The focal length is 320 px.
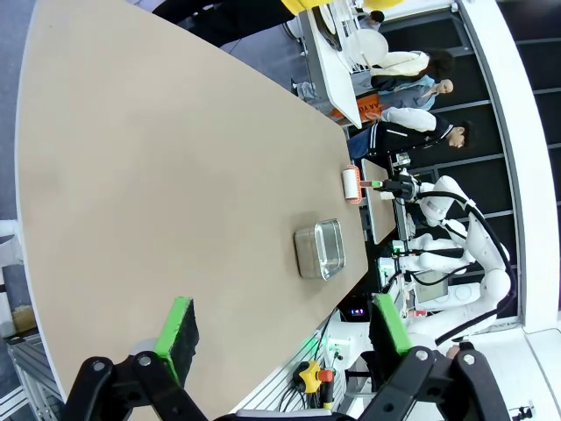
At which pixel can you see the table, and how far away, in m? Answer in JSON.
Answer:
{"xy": [131, 175], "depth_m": 0.333}

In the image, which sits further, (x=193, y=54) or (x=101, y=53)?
(x=193, y=54)

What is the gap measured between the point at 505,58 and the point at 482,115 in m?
1.049

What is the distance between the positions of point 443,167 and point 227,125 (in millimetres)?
4790

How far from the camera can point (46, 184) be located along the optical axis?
0.237 m

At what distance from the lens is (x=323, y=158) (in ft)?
3.134

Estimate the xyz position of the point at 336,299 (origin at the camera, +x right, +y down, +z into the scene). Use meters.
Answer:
(0.157, 0.234, 0.855)

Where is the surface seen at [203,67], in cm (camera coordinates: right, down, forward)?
(-12.6, -24.4, 48.0)

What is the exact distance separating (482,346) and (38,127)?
5200 millimetres

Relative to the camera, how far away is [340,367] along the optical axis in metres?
1.103

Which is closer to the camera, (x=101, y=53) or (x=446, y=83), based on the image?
(x=101, y=53)

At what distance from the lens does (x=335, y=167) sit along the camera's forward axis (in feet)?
3.416

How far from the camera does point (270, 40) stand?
314.4cm

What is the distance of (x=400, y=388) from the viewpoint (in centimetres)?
8.4

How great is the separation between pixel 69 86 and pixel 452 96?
5312mm

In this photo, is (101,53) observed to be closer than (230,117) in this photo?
Yes

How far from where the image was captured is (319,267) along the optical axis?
2.106 ft

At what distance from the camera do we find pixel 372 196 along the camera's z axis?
2.195 metres

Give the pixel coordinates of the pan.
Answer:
[320, 250]
